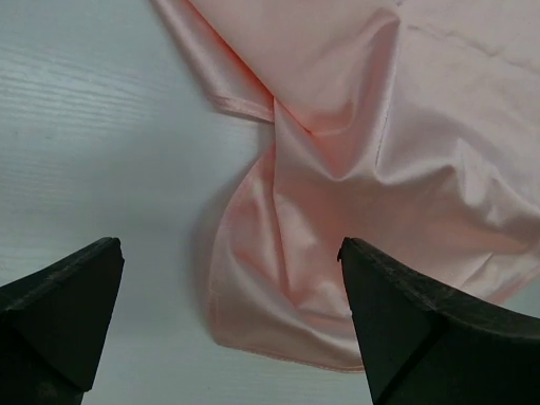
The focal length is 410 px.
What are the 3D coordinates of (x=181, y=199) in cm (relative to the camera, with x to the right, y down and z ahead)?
(-5.2, -0.2, 23.8)

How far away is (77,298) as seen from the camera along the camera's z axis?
10.9cm

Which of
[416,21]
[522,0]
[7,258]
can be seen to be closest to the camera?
[7,258]

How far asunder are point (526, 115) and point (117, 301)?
0.308m

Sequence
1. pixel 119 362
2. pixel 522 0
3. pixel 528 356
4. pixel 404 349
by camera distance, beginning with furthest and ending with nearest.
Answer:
pixel 522 0, pixel 119 362, pixel 404 349, pixel 528 356

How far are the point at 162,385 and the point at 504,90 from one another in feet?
0.998

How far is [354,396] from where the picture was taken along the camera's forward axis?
29.6 cm

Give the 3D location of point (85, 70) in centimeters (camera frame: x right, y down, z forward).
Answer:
(-9.8, -7.0, 21.1)

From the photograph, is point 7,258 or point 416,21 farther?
point 416,21

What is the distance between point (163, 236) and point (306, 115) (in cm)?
10.9

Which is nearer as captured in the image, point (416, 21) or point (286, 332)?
point (286, 332)

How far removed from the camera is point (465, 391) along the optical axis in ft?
0.227

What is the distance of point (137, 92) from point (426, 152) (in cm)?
17.4

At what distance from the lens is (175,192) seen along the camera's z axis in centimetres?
23.6

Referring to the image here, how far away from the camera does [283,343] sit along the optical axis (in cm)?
25.1

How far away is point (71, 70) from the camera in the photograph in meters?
0.209

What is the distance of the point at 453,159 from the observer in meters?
0.265

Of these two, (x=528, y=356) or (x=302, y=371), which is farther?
(x=302, y=371)

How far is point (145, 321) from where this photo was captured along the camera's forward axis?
0.793 feet

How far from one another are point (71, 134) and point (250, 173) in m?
0.102

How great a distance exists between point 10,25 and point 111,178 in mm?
90

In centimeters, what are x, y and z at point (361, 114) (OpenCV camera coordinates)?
(5.0, -4.8, 22.8)

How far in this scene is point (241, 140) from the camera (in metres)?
0.244
